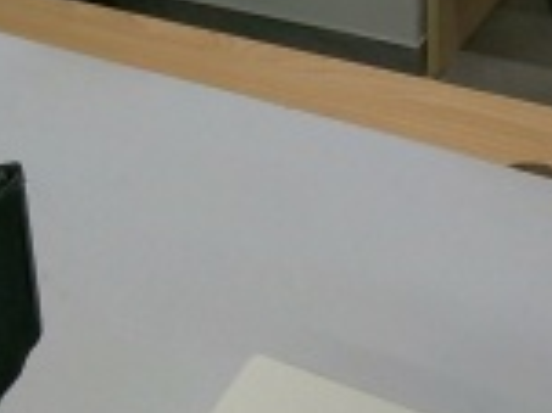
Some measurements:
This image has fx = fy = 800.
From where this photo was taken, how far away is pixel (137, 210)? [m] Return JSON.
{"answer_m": 0.415}
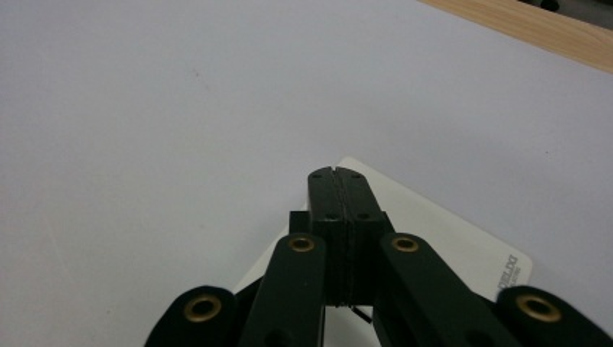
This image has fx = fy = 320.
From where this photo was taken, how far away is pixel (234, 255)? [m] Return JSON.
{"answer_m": 0.142}
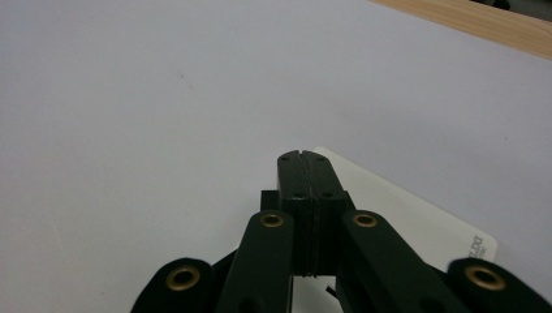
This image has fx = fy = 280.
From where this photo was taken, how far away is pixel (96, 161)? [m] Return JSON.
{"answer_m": 0.171}
